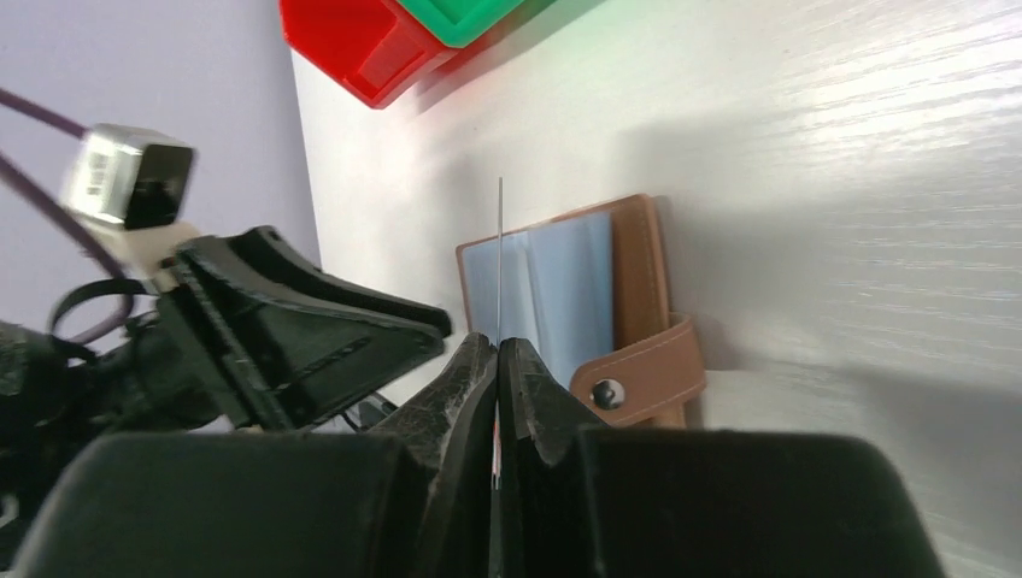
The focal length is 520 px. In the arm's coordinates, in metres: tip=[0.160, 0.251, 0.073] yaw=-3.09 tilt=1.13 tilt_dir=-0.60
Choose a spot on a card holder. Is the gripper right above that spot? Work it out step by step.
Card holder: pixel (636, 384)
Spot straight below the gripper: (653, 313)
Error right in the picture ≈ 0.016 m, after correcting for the viewing angle (in raw pixels, the point is left of the landing spot)
Error up in the picture ≈ -0.014 m
Picture right, in the arm's axes = (cos(yaw), sin(yaw)) = (cos(-3.09), sin(-3.09)) = (-0.999, -0.052)
Picture up, in the arm's axes = (-sin(yaw), cos(yaw)) = (0.052, -0.999)
Move = error right * picture right + error up * picture up = 0.016 * (-0.999, -0.052) + (-0.014) * (0.052, -0.999) = (-0.017, 0.013) m
Goal = tip + move = (0.160, 0.251) + (-0.017, 0.013) = (0.143, 0.264) m
Distance to move = sqrt((-0.017)^2 + 0.013^2) = 0.021 m
Lined up (within 0.02 m)? 0.021 >= 0.02, so no
